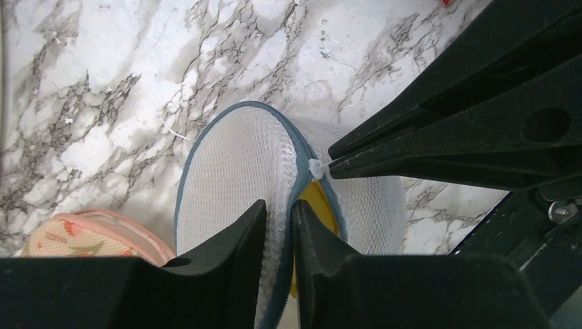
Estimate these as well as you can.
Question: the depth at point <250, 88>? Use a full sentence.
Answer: In this image, the depth of point <250, 88> is roughly 319 mm.

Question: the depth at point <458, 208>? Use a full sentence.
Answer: In this image, the depth of point <458, 208> is roughly 320 mm.

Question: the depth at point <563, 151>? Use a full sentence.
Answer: In this image, the depth of point <563, 151> is roughly 92 mm.

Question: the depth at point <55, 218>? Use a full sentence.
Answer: In this image, the depth of point <55, 218> is roughly 280 mm.

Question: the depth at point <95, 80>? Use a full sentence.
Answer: In this image, the depth of point <95, 80> is roughly 319 mm.

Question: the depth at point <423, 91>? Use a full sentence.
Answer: In this image, the depth of point <423, 91> is roughly 93 mm.

